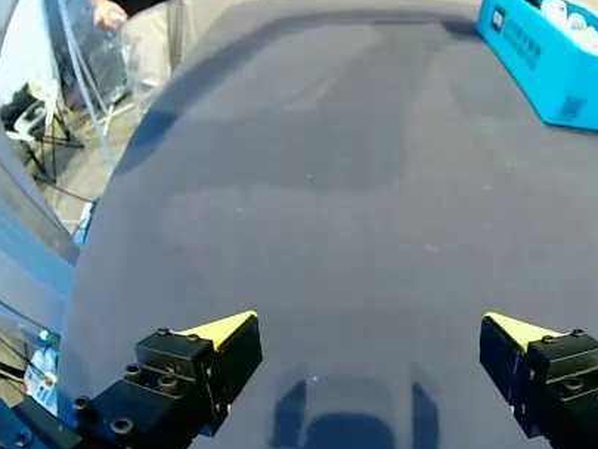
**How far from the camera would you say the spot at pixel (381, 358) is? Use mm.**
~228 mm

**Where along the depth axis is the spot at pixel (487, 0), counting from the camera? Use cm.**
~43.4 cm

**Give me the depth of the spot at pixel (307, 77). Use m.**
~0.448 m

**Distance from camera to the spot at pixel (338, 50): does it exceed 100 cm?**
No

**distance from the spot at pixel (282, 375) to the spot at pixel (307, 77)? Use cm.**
~41.0 cm

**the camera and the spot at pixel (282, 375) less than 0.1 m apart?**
No

